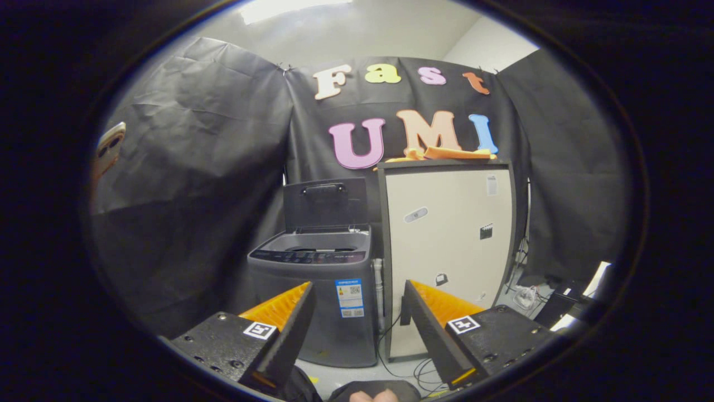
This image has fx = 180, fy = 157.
How far is the grey top-loading washing machine at (326,307) from me, looking through this camera? Report lengths in mm. Roughly is fine. Spell it out. Answer: four hundred seven millimetres
Distance, the tall cream-fronted cabinet at (446,251) to the grey top-loading washing machine at (326,307)? Report lengths in mm. Roughly is fine. Spell it out. Answer: three hundred forty-six millimetres
Say the depth of pixel (436,173). Report lengths in mm. Roughly is fine. Spell it out. Answer: three hundred seventy-six millimetres
closer one? pixel (356,240) / pixel (398,287) Answer: pixel (398,287)
Camera distance of pixel (256,280)? Report lengths in mm. Roughly is fine. Spell it out. Answer: four hundred thirty-two millimetres
I'd like the distance from the camera to the tall cream-fronted cabinet at (446,251). Report lengths in mm. Roughly is fine. Spell it out. Answer: three hundred ninety-four millimetres
Tell me how far into the scene pixel (227,276) sits, measured from the camera. Report lengths in mm. Roughly is fine. Spell it out. Answer: five hundred forty-four millimetres
Find the real distance, not the image one, between pixel (256,280) and pixel (398,287). Report lengths in mm. Roughly is fine. Spell it out. Answer: three hundred ninety-nine millimetres
